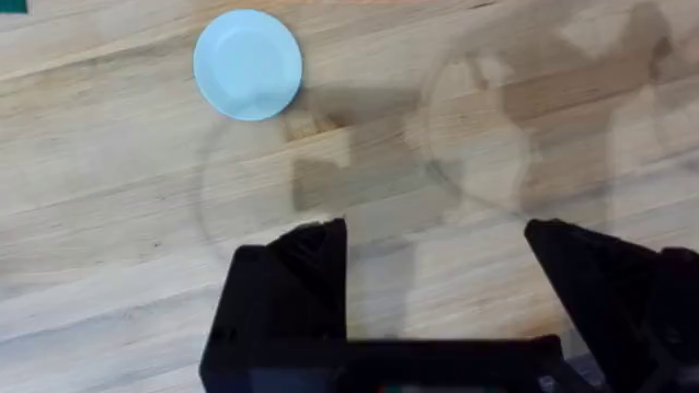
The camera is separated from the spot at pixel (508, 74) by 45.8 centimetres.
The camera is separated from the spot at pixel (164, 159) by 44.4 centimetres.
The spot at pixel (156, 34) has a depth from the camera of 42.5 centimetres.
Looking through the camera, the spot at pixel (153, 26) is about 42.4 centimetres away.
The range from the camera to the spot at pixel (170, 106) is 43.6 centimetres.
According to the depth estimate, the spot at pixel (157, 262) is 46.0 centimetres from the camera.
